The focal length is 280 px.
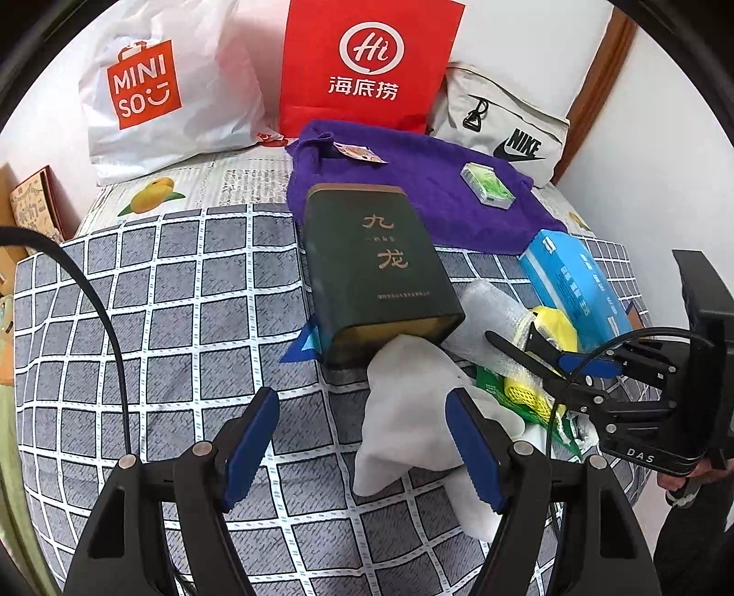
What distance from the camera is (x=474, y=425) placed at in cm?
8.4

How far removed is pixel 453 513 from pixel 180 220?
0.309 m

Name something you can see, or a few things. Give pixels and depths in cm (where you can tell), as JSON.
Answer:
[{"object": "dark green tin", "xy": [376, 271], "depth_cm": 15.3}, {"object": "white cloth", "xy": [408, 404], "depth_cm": 13.9}, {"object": "red bag", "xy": [367, 64]}, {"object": "white bag", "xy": [170, 92]}, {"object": "purple towel", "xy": [413, 184], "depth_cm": 31.4}, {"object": "checked bedspread", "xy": [138, 321], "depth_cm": 16.4}]

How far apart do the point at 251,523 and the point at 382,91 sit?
476 mm

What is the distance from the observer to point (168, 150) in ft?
0.758

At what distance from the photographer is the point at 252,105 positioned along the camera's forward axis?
0.871 feet

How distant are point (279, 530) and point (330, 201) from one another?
20.8 cm

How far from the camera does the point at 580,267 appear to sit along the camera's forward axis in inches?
8.92

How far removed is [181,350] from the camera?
0.164m

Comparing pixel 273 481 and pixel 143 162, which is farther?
pixel 143 162

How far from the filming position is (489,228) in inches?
9.94

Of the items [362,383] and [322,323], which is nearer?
[322,323]

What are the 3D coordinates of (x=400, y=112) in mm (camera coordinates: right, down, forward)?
(55, -303, 329)

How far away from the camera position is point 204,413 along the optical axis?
14.8 cm

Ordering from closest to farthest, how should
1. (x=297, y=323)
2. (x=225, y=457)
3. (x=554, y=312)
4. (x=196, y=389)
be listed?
(x=225, y=457)
(x=196, y=389)
(x=297, y=323)
(x=554, y=312)

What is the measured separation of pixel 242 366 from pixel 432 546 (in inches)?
6.69

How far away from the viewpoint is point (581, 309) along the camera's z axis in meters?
0.214

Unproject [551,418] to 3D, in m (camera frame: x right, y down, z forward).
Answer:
(0.141, 0.075, 0.166)
